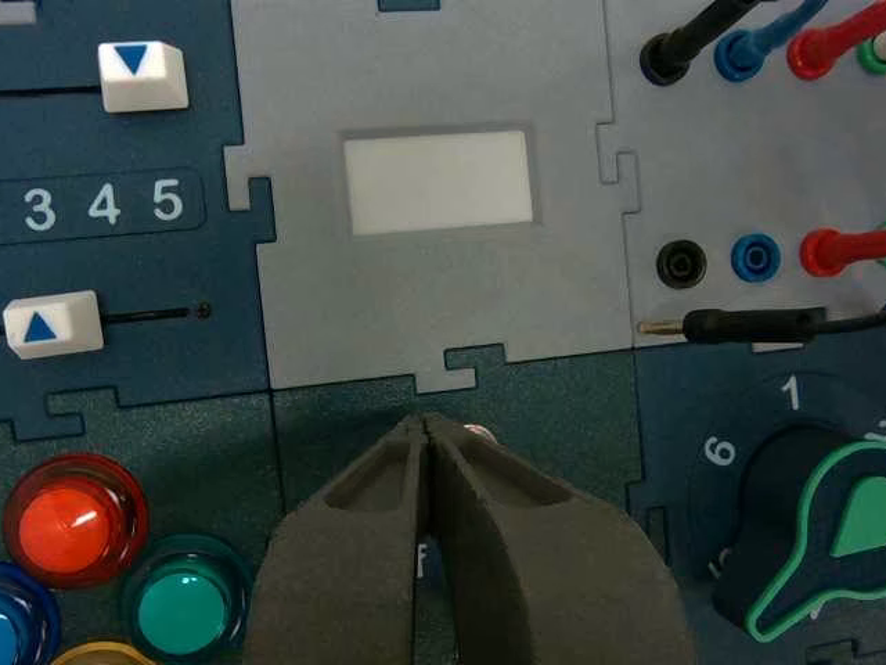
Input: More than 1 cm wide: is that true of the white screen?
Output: Yes
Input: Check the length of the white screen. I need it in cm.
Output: 4.8 cm
